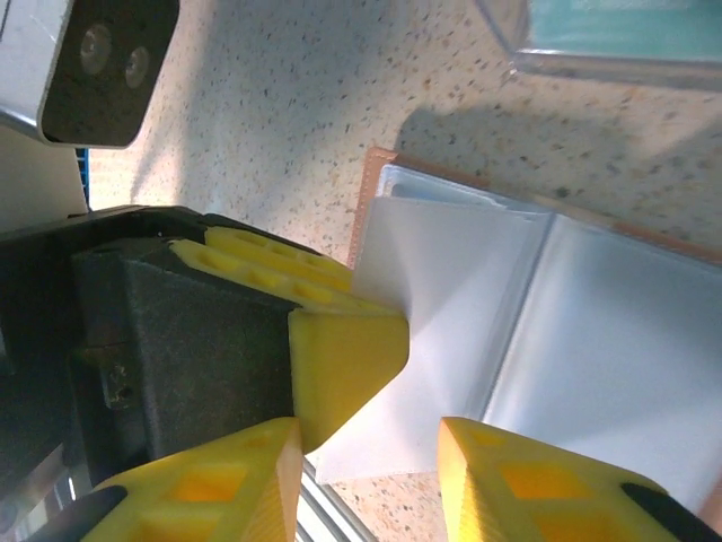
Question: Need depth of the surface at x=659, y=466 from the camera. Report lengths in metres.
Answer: 0.117 m

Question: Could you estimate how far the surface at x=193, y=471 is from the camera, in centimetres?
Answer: 7.0 cm

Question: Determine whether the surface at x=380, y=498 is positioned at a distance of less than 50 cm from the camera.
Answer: Yes

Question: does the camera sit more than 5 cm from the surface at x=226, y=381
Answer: Yes

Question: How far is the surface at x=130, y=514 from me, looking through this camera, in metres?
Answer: 0.057 m

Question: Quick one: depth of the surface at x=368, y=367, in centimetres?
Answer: 10.6 cm

